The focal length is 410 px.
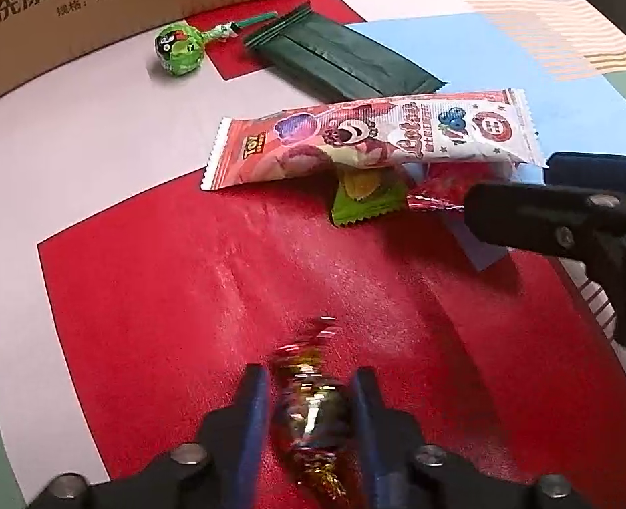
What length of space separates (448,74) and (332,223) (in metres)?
0.121

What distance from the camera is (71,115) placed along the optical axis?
169 millimetres

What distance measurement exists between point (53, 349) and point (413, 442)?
0.122 meters

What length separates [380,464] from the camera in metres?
0.078

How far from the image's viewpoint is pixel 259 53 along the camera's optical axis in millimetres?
185

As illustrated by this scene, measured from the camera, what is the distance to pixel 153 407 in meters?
0.118

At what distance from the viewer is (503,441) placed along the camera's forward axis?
0.121m

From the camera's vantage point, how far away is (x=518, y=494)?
66mm

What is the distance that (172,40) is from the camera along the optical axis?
165mm

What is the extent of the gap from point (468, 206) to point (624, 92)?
255 millimetres

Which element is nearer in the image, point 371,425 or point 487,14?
point 371,425

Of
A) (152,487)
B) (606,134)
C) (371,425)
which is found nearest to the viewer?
(152,487)

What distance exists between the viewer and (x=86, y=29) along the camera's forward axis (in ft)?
0.570

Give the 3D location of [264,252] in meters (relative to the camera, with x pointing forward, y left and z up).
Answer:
(0.145, 0.017, 0.001)

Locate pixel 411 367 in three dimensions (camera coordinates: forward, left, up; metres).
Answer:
(0.131, -0.033, -0.037)

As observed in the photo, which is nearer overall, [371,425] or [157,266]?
[371,425]

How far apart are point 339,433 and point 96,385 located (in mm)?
81

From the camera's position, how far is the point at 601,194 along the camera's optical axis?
82 mm

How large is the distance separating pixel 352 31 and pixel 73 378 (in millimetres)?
203

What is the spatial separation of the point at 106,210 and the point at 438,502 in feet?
0.489

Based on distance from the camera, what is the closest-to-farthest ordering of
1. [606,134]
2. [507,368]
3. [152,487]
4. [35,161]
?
1. [152,487]
2. [507,368]
3. [35,161]
4. [606,134]

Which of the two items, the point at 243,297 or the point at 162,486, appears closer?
the point at 162,486

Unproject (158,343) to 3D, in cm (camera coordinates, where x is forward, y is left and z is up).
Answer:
(12.8, 5.2, -2.9)
